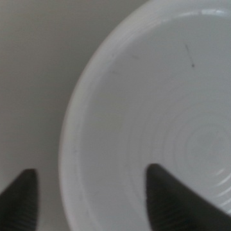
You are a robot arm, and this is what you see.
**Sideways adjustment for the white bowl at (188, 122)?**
The lateral shift required before the jaws line up with the white bowl at (188, 122) is 57mm right.

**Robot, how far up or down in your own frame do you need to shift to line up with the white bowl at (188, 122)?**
The up/down offset of the white bowl at (188, 122) from the tool axis, in the gripper's frame, is 7mm up.

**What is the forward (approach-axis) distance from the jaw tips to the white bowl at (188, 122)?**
Measured along the approach axis, the fingertips are short of the white bowl at (188, 122) by 59mm.

